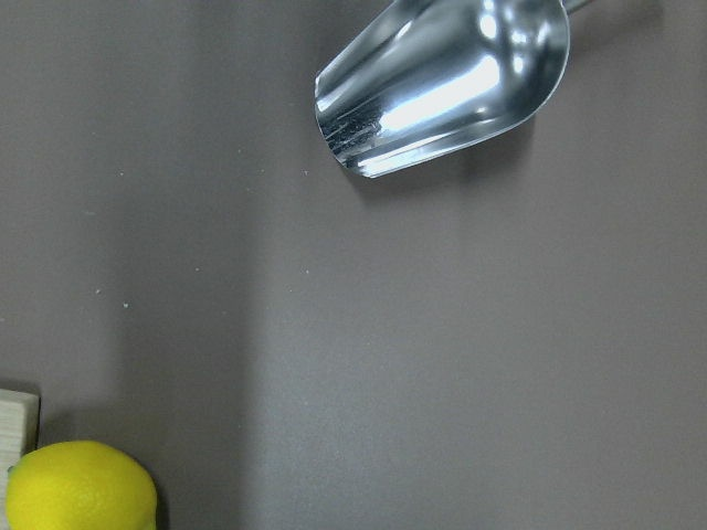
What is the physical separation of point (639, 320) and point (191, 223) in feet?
0.986

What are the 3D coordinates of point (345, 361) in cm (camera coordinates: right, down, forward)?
(-0.6, 6.5, 33.7)

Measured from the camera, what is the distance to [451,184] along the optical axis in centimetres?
32.8

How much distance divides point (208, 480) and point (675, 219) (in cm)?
35.5

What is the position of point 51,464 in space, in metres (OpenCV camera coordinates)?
(-0.173, 0.114, 0.289)

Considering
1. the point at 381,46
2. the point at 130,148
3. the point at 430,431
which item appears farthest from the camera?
the point at 430,431

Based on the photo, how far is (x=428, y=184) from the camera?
1.076ft

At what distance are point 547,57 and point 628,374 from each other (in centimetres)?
21.2

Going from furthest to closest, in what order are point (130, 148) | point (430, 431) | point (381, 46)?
point (430, 431), point (130, 148), point (381, 46)

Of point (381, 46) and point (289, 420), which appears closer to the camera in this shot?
point (381, 46)

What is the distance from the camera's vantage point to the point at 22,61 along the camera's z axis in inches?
12.42

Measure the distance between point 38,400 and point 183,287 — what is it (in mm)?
121

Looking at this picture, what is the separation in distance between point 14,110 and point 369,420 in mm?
300

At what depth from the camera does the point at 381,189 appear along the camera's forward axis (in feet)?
1.074

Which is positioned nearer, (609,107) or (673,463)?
(609,107)

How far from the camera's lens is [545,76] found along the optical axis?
28.6cm

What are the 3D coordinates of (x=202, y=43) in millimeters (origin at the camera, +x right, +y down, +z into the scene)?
(-95, -137, 317)

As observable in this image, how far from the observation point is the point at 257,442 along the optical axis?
0.341 m

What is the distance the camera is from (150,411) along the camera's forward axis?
337 millimetres

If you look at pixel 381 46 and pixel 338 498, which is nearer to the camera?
pixel 381 46

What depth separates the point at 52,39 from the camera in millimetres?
315

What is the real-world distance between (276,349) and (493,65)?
221 millimetres

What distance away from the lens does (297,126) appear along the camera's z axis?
0.323 m
